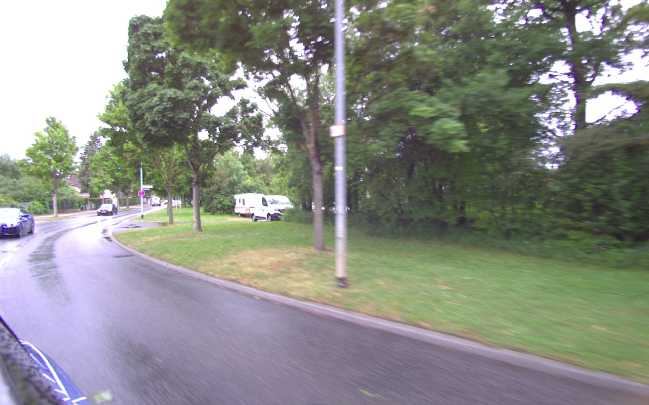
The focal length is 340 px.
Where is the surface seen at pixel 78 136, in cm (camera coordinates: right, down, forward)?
(-2610, -687, 3652)

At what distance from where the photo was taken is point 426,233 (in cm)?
1145

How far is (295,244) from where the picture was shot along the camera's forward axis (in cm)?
1024

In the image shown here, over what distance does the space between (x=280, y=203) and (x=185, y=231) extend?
347 inches

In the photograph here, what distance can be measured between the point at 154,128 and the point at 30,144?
102ft

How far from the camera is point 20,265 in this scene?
8.74 metres

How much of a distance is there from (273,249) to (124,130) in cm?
1771

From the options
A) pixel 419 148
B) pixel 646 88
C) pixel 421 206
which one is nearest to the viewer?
pixel 646 88

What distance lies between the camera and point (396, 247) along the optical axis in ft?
31.5

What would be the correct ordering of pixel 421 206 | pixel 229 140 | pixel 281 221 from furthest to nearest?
1. pixel 281 221
2. pixel 229 140
3. pixel 421 206

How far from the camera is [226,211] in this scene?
37.4m

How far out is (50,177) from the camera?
3458cm

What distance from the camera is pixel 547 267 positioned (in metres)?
6.75

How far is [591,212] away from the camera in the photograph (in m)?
8.52

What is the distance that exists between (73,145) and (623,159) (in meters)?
46.5

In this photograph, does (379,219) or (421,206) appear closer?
(421,206)

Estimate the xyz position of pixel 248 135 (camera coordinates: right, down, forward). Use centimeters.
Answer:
(-299, -268, 1412)

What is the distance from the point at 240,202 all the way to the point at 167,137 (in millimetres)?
21711

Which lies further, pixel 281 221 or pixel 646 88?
pixel 281 221

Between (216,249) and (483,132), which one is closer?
(483,132)

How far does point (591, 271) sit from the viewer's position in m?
6.30

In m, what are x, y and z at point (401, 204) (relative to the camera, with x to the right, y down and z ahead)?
(3.34, 0.12, 13.76)

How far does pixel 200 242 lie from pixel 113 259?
2.67 metres
